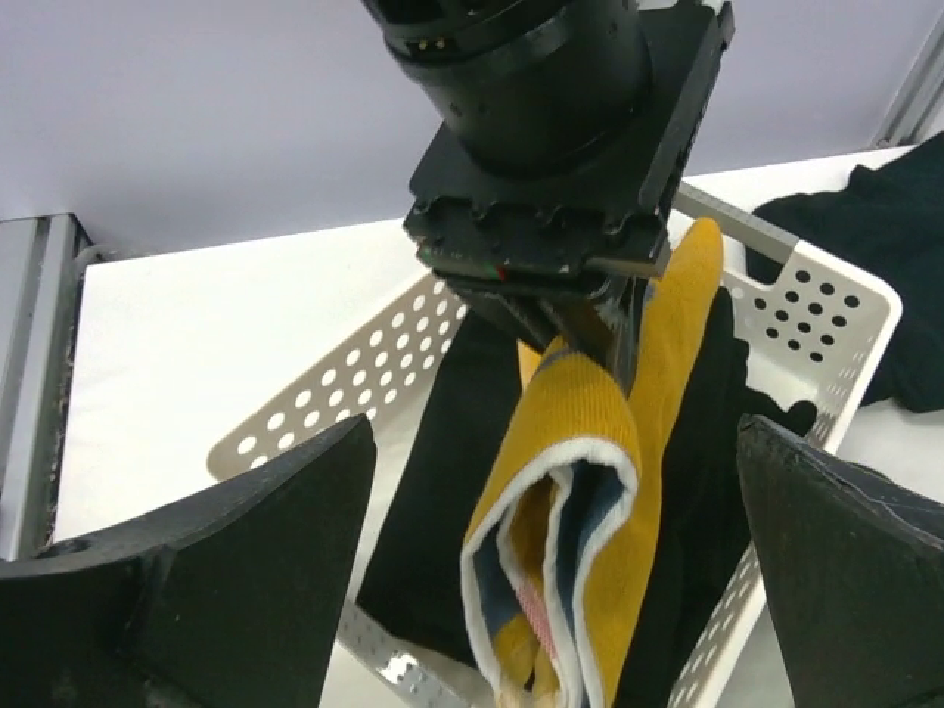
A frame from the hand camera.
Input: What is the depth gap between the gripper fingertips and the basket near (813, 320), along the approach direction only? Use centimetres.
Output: 17.0 cm.
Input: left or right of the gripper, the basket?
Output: Right.
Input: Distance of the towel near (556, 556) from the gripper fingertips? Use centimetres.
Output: 5.1 cm.
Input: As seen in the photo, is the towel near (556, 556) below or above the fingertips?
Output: Below.
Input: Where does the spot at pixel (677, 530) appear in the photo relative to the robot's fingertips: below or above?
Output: Below.
